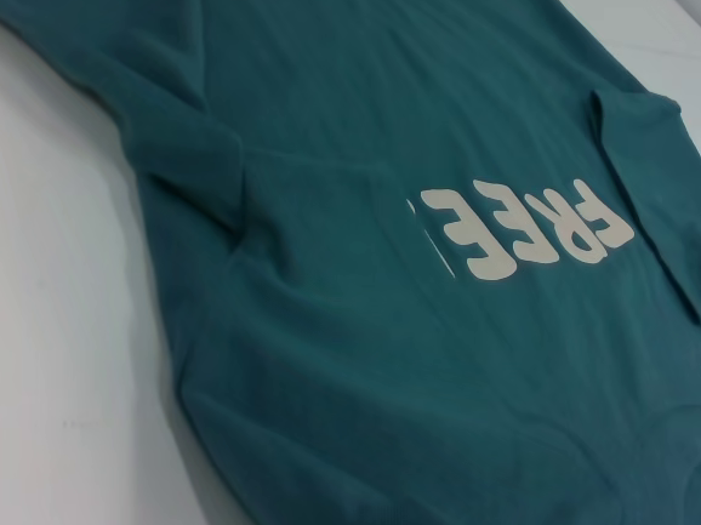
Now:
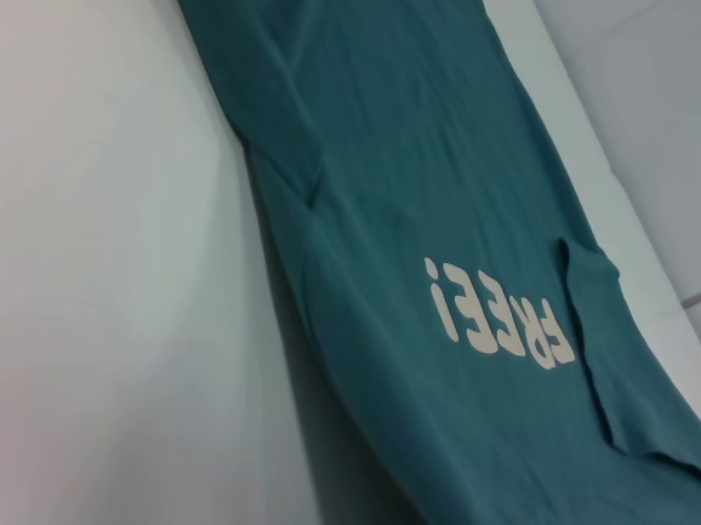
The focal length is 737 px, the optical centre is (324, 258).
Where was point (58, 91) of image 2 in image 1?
[6, 471]
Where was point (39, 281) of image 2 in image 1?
out of view
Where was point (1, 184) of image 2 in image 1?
out of view
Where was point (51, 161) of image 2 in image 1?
out of view
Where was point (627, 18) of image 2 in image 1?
out of view
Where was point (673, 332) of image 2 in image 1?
out of view
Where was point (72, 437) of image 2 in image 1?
out of view
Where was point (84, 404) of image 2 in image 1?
out of view
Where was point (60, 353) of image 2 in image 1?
out of view
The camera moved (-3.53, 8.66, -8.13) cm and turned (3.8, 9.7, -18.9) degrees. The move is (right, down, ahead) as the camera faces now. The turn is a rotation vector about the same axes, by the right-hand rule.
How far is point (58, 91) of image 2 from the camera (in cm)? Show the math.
In image 1: (6, 471)
Lens distortion: small
With the camera's turn undone = (6, 471) rotated by (-3.8, -9.7, 18.9) degrees = (-230, 398)
Disparity in y = 398 − 91 = 307 px
Pixels from centre = 398 − 258 = 140 px
Depth = (focal length × move down − pixels from centre × move ahead) / disparity = (737 × 8.66 − 140 × (-8.13)) / 307 = (6382.42 − (-1138.2)) / 307 = 7520.62 / 307 = 24.5 cm
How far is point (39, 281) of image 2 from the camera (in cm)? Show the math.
In image 1: out of view, so can't triangulate
Depth by eye ≈ 20.4 cm
